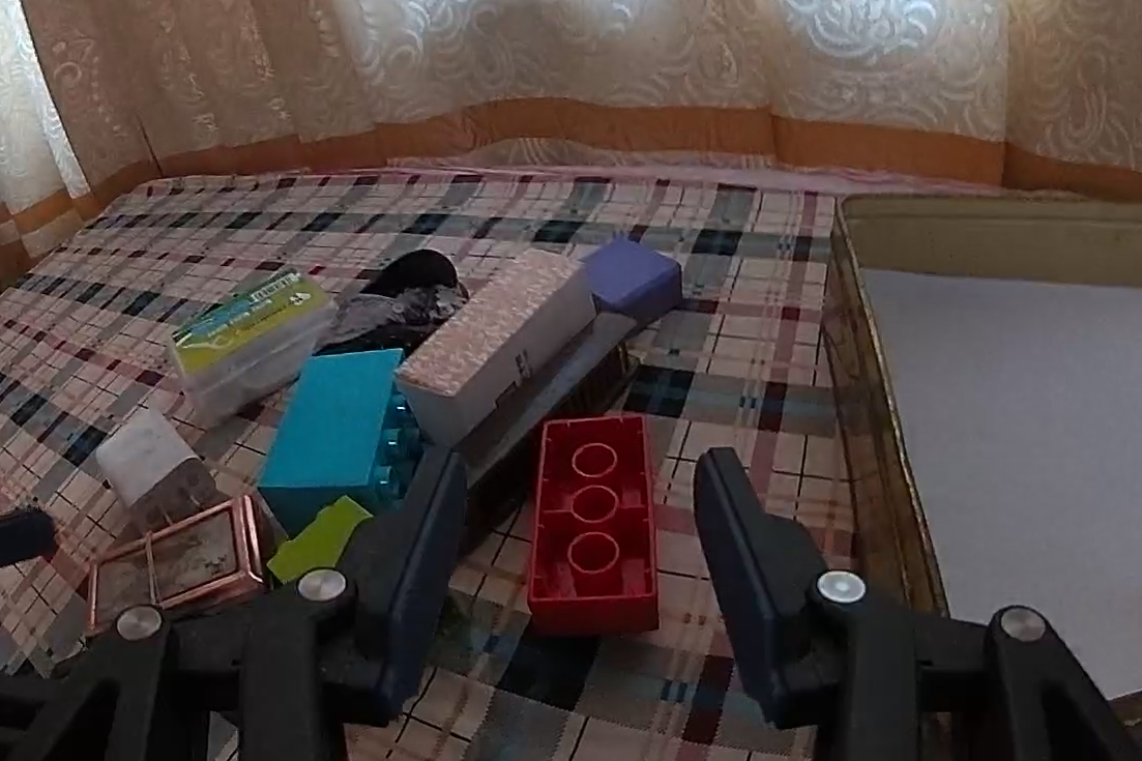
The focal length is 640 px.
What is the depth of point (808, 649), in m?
0.069
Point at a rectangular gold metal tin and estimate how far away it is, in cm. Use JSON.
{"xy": [870, 415], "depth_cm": 15.3}
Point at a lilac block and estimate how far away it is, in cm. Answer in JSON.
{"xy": [634, 283], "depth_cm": 25.3}
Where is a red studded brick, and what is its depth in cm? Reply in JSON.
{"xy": [595, 524], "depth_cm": 15.8}
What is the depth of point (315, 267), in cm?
34.6
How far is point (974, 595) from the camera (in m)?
0.132
